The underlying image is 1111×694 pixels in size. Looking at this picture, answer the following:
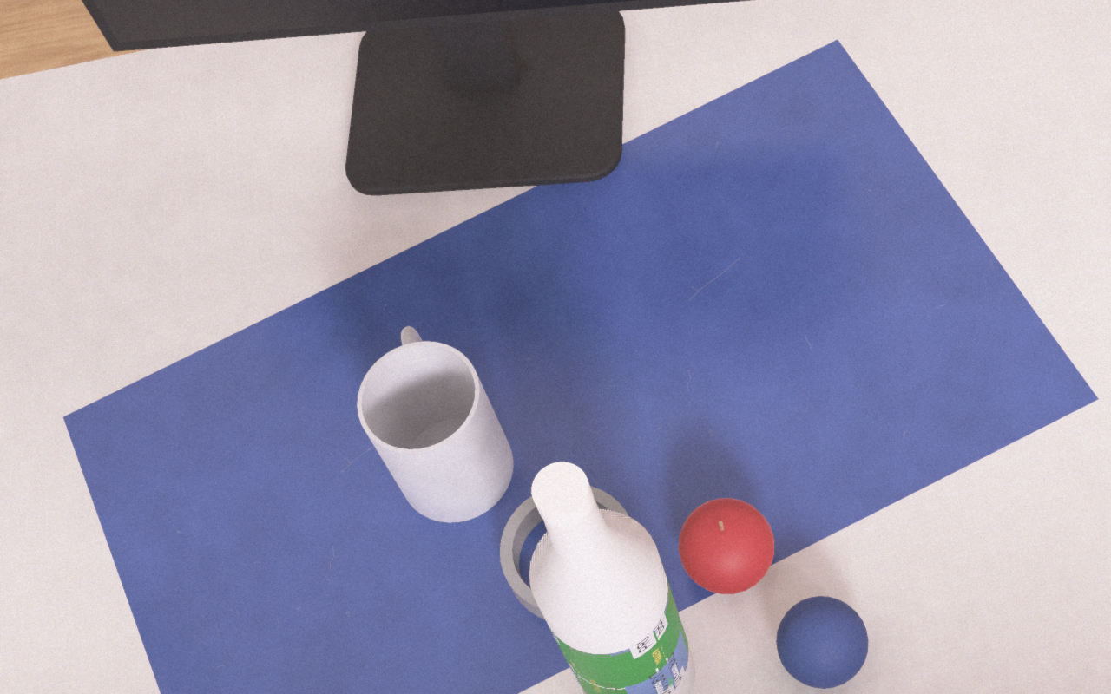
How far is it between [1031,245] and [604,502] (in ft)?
1.190

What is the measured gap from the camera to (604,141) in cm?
139.8

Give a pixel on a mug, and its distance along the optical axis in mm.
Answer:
[425,415], 1296 mm

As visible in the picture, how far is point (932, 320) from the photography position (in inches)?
50.63

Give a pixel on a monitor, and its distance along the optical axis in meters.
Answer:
[446,96], 1.446 meters

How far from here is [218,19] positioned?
4.474ft

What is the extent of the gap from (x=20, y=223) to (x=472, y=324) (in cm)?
40.1

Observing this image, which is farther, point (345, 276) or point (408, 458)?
point (345, 276)

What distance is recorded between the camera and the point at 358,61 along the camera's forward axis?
1.479 metres

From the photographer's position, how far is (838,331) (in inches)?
50.97

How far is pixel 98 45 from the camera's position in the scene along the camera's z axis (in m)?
2.689

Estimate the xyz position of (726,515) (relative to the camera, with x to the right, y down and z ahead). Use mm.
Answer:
(111, 110, 1180)

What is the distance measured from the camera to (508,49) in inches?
55.06

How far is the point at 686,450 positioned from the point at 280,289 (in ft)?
1.146

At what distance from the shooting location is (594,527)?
3.167 ft

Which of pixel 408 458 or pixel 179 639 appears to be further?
pixel 179 639

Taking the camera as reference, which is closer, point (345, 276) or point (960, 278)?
point (960, 278)

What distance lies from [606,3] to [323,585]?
469mm

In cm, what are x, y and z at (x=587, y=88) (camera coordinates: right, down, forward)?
(2.5, -20.4, 142.5)
